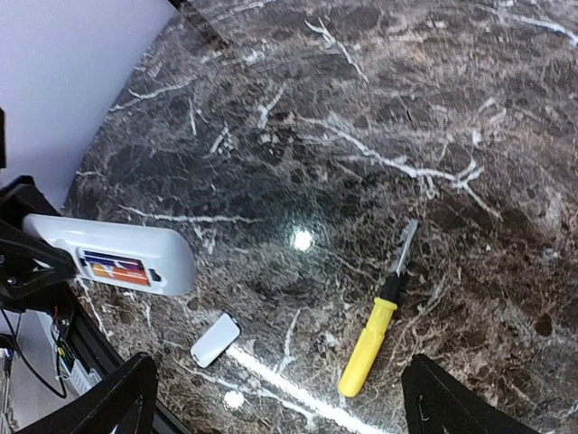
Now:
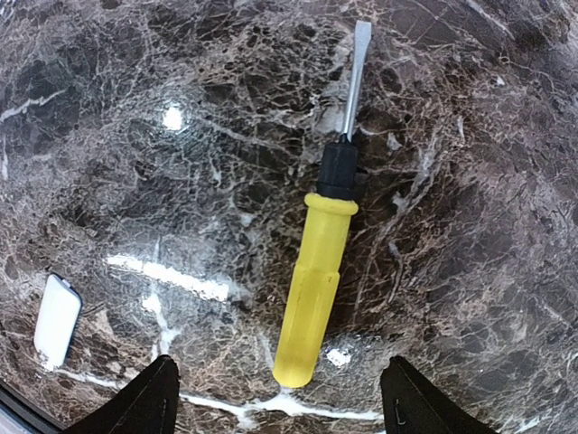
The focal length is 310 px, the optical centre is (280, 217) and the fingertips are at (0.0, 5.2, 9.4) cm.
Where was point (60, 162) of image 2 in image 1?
[253, 257]
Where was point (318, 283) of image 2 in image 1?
[372, 338]
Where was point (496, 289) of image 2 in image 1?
[473, 366]
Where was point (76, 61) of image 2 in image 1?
[273, 207]
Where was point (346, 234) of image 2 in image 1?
[389, 318]
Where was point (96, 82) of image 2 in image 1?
[284, 222]
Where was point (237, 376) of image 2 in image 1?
[317, 391]
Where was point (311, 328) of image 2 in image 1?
[364, 361]
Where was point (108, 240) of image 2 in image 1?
[271, 303]
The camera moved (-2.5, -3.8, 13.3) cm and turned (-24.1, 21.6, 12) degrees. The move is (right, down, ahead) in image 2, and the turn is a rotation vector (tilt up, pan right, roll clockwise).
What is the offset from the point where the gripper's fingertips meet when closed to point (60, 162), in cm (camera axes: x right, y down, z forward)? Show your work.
Same point in image 1: (253, 257)
Lens distortion: too large to triangulate
Depth ≈ 13.1 cm
Right of the camera ≈ -11.4 cm
Down from the camera ≈ -2.9 cm
From the fingertips = (right, down, depth) - fingertips = (-11.4, -2.9, 13.1) - (0.0, 5.2, 9.4) = (-11.4, -8.1, 3.7) cm
Between the fingers? no
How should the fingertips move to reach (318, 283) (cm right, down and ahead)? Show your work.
Same point in image 1: (372, 338)
Lens distortion: too large to triangulate
Depth ≈ 10.6 cm
Right of the camera = (x - centre x) × depth / focal length = (318 - 280) × 10.6 / 310 = 1.3 cm
Down from the camera = (y - centre y) × depth / focal length = (283 - 217) × 10.6 / 310 = 2.3 cm
From the fingertips = (right, down, depth) - fingertips = (1.3, 2.3, 10.6) - (0.0, 5.2, 9.4) = (1.3, -2.9, 1.2) cm
Between the fingers? no
